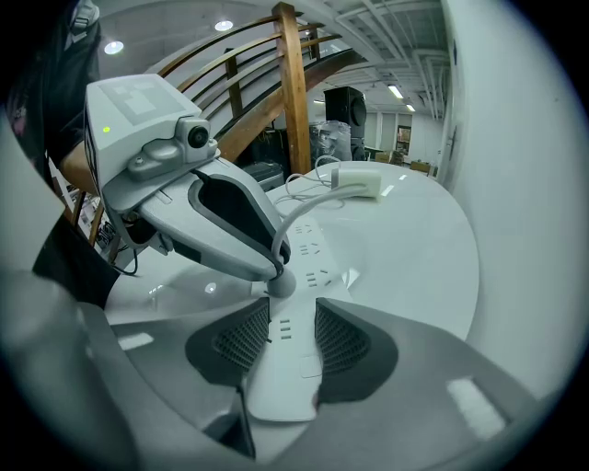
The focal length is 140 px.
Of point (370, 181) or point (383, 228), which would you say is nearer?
point (383, 228)

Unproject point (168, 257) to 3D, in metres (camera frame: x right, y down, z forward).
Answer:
(-0.248, 0.048, 0.224)

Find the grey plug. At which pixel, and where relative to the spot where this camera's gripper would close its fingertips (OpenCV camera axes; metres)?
(282,281), offset (-0.002, -0.009, 0.016)

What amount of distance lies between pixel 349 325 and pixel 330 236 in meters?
0.177

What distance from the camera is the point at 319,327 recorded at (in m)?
0.076

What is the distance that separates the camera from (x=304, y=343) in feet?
0.281

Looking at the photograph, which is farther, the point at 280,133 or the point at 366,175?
the point at 280,133

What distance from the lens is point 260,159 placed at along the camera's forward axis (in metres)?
1.545

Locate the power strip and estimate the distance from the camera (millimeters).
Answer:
[308, 254], 160 millimeters

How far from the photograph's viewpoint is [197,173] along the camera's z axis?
0.112 m

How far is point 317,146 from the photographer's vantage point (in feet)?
4.638

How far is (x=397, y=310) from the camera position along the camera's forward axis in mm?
114

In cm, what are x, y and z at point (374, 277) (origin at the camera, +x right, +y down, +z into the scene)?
(10.0, 5.4, 15.1)

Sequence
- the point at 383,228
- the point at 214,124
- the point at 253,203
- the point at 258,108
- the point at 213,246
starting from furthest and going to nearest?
the point at 214,124, the point at 258,108, the point at 383,228, the point at 253,203, the point at 213,246

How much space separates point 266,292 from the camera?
12.5cm

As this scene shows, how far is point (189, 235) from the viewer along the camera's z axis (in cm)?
8.8

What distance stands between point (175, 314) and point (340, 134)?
6.406ft

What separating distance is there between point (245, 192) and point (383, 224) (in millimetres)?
237
